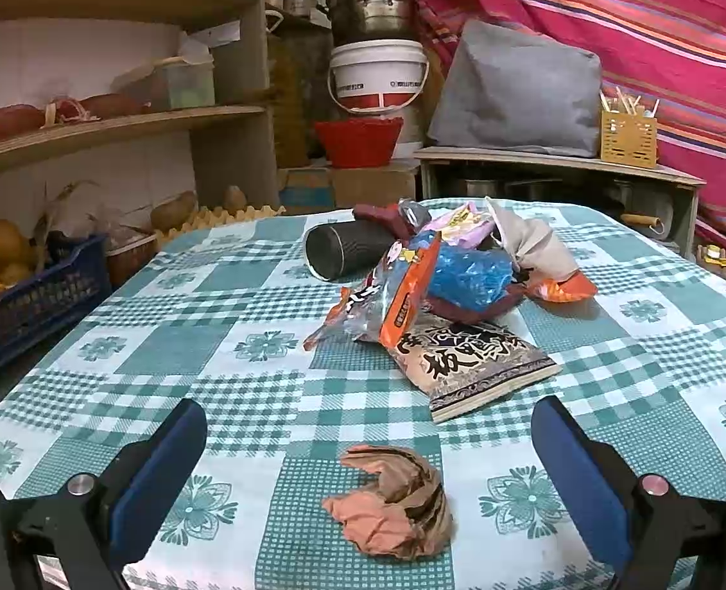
The surface at (160, 178) farther than the surface at (461, 284) by?
(A) 0.156 m
(B) 1.241 m
(C) 0.312 m
(D) 0.622 m
-> D
please estimate depth for the surface at (371, 135)
(A) 0.477 m
(B) 0.925 m
-> B
How much distance separates the camera from the surface at (565, 41)?
(A) 0.336 m
(B) 0.477 m
(C) 0.676 m
(D) 0.958 m
-> D
Is the surface at (186, 251) nearer the camera than the surface at (328, 176) is?
(A) No
(B) Yes
-> B
Estimate the distance from the camera to the surface at (187, 207).
(A) 0.440 m
(B) 0.896 m
(C) 1.824 m
-> B
